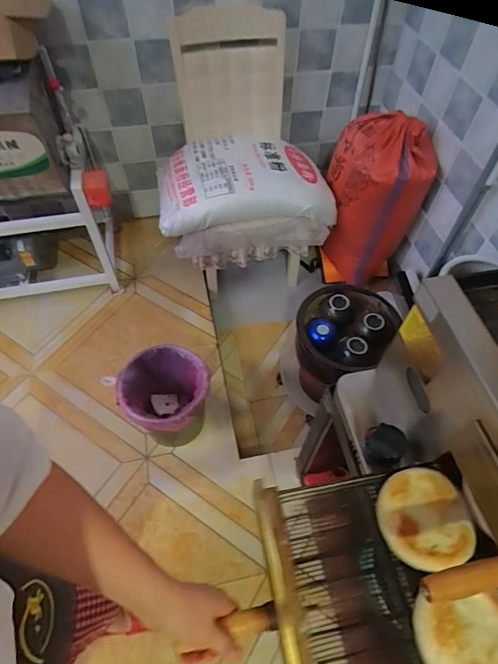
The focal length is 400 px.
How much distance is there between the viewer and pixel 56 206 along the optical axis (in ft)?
5.231

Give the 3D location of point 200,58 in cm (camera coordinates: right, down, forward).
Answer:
(-15.6, -88.5, 129.1)

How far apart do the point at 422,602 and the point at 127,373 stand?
862 millimetres

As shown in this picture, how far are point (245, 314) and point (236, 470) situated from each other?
2.313 feet

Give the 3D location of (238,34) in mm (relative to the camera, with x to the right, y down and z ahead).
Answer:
(-32, -923, 1236)

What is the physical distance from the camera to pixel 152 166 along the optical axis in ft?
5.288

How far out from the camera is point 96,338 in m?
1.520

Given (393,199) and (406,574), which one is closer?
(406,574)

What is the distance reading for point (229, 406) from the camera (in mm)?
1459

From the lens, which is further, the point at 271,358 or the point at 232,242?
the point at 271,358

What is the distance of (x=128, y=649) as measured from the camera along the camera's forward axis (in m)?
1.004

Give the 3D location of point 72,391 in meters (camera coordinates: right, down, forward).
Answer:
(-0.630, 0.211, 1.421)

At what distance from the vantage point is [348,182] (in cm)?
143.2

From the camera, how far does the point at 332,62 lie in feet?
5.417

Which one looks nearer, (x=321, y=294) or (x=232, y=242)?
(x=321, y=294)

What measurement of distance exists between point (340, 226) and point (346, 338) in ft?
1.862

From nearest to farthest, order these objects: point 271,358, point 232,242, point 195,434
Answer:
point 195,434
point 232,242
point 271,358

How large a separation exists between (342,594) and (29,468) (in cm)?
40.5

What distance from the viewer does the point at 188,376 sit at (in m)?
1.210

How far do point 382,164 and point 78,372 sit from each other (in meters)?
1.288

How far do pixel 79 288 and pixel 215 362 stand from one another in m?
0.633

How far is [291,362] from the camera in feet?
5.158

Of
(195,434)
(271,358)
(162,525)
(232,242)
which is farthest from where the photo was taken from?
(271,358)
